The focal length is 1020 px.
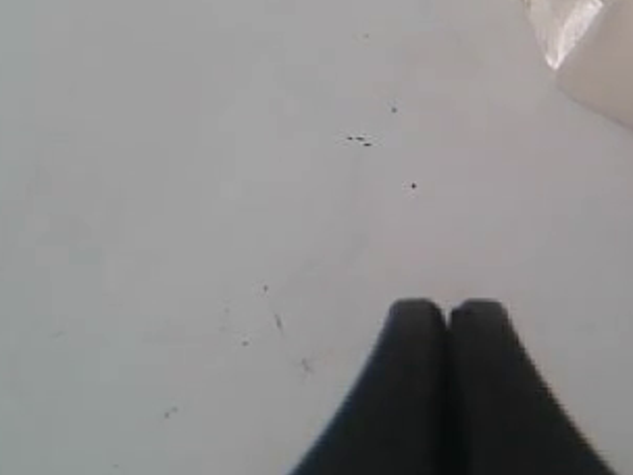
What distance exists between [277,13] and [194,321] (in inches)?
5.42

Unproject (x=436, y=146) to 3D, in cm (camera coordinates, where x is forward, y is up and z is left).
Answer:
(31.8, 2.8, -3.7)

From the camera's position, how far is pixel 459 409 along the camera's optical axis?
0.093m

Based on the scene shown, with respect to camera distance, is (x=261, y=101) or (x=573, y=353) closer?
(x=573, y=353)

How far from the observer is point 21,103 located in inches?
14.60

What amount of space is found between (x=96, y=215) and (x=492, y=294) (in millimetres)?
127

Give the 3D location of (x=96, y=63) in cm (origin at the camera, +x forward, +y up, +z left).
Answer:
(37.8, 6.3, 7.9)

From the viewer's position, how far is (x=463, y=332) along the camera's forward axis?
10.8 cm

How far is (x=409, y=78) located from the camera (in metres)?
0.341

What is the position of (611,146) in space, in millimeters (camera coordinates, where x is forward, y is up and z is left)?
(303, 27, -89)

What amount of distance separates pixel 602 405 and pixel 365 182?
0.334ft

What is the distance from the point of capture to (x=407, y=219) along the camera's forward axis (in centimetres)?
30.1

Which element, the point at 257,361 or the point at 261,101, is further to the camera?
the point at 261,101

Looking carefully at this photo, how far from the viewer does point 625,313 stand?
26.5cm

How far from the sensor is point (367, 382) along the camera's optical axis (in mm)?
98

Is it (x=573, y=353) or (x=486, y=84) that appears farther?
(x=486, y=84)

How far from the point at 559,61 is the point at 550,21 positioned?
0.043 feet

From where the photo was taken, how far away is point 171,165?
1.102ft

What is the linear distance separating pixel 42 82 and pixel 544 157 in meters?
0.183

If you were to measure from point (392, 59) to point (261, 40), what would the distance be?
0.168 feet

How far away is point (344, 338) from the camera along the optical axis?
278 millimetres
